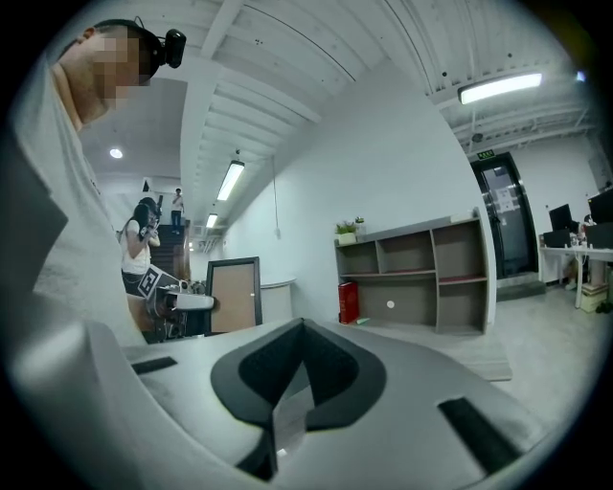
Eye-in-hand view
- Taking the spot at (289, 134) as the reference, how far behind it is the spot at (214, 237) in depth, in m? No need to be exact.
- It's 2.1 meters farther away.
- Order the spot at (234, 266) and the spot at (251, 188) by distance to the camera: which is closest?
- That would be the spot at (234, 266).
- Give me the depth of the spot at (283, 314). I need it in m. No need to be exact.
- Maybe 1.1 meters.
